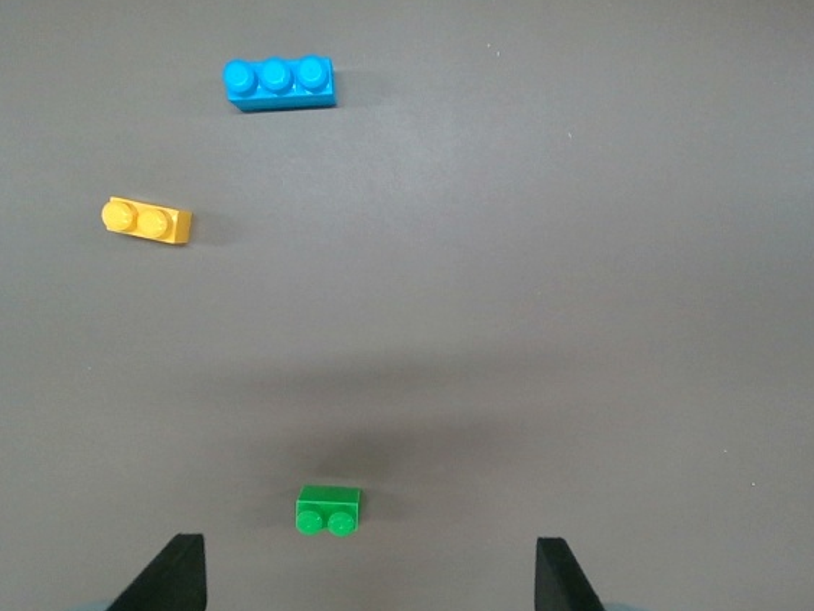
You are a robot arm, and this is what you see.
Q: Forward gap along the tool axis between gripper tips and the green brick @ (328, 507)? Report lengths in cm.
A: 38.8 cm
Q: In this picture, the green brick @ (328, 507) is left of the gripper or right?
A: Left
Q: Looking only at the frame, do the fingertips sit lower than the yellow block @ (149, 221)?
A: Yes
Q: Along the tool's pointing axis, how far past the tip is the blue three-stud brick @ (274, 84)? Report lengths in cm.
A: 34.0 cm
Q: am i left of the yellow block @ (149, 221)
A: No
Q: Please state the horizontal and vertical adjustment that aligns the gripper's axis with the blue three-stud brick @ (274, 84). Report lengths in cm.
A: Left by 10.6 cm, up by 25.2 cm
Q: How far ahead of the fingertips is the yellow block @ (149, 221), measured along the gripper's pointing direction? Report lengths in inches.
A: 14.0 in
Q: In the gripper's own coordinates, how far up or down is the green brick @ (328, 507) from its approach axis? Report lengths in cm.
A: Down by 14.4 cm
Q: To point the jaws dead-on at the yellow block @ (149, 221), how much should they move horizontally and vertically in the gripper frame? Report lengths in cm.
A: Left by 22.6 cm, up by 13.7 cm
